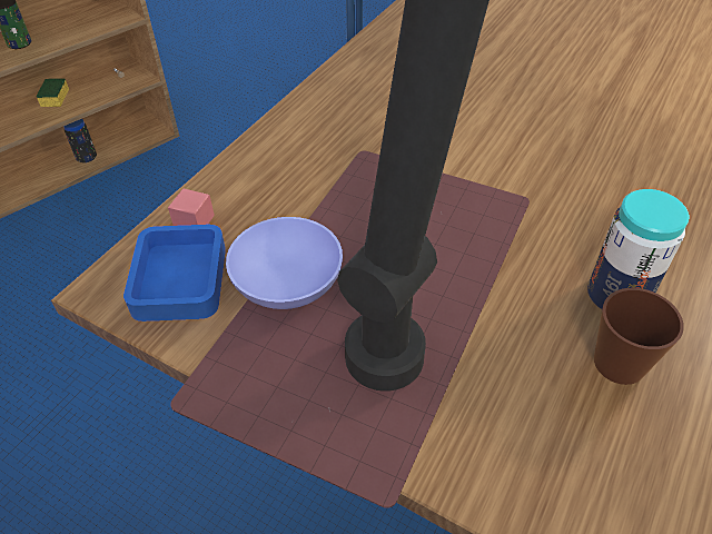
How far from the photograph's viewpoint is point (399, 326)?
0.607 m

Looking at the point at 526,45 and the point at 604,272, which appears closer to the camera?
the point at 604,272

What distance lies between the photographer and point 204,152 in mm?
2202

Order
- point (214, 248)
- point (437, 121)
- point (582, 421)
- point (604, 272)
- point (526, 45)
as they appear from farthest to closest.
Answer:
1. point (526, 45)
2. point (214, 248)
3. point (604, 272)
4. point (582, 421)
5. point (437, 121)

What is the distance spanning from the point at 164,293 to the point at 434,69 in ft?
1.517

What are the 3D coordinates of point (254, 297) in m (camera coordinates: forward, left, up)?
(0.685, 0.105, -0.032)

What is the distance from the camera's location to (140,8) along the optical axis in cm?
192.7

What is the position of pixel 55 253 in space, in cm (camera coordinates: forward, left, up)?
(190.1, 86.1, 4.0)

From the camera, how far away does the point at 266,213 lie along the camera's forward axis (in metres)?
0.834

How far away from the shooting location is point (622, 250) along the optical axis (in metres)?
0.654

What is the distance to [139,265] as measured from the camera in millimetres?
745

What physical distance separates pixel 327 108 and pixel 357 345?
45.9 centimetres

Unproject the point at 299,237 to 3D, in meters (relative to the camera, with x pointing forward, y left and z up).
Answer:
(0.773, 0.065, 0.034)

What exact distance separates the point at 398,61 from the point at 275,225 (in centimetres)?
38.8

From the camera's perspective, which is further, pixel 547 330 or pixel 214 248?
pixel 214 248

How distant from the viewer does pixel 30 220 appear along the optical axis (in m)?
1.991

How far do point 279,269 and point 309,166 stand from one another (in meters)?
0.195

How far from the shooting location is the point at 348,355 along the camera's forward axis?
647mm

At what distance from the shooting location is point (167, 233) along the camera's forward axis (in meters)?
0.778

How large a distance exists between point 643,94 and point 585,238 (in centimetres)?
34.3

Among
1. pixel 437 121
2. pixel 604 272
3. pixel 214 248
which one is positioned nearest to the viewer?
pixel 437 121

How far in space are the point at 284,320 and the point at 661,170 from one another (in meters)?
0.543
